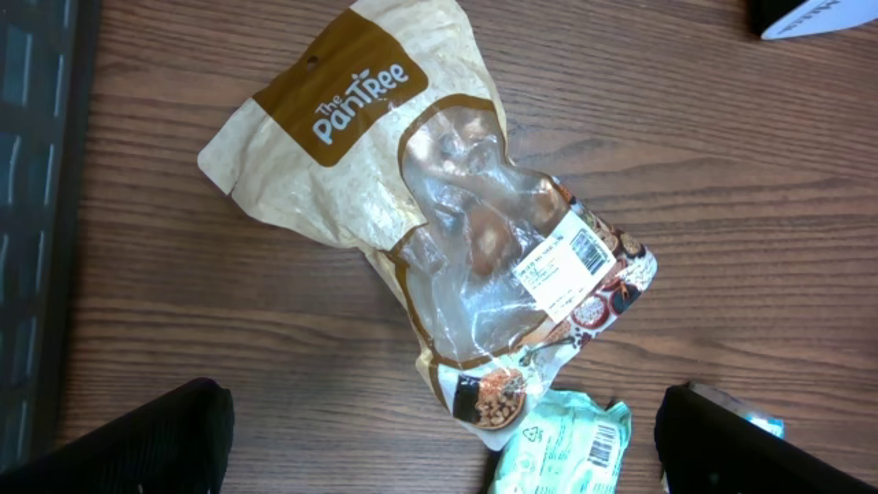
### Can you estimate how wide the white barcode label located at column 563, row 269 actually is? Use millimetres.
approx. 47 millimetres

